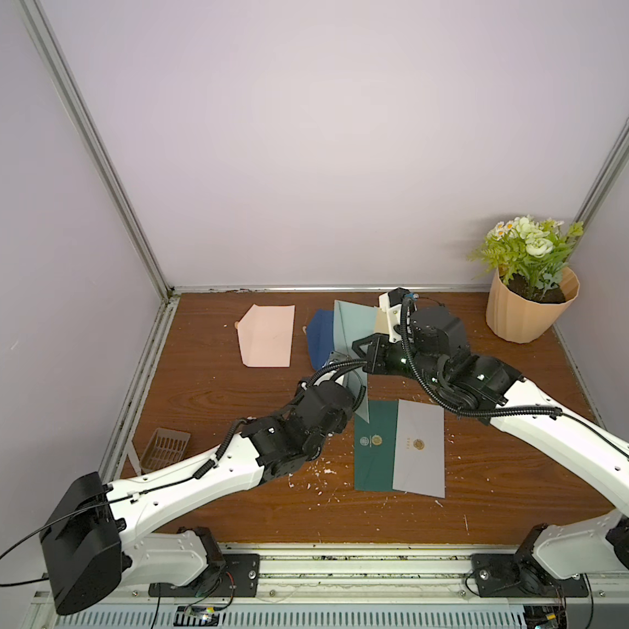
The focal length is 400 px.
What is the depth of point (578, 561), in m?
0.563
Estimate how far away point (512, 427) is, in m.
0.504
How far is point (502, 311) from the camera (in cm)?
103.1
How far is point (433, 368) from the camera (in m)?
0.579
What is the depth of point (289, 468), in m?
0.564
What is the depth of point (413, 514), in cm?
82.1
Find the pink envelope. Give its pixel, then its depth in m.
(266, 332), 1.129 m
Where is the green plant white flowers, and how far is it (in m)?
(530, 251), 0.899 m
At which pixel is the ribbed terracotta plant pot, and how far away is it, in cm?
(515, 318), 100.9 cm
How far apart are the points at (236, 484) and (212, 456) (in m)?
0.049
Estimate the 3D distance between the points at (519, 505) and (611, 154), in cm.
82.4
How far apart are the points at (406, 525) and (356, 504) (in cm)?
10.9
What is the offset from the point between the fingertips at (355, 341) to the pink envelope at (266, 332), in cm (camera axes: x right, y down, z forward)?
-23.0, -0.7, 39.5
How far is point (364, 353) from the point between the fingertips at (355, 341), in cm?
4.3
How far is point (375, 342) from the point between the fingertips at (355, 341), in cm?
10.2
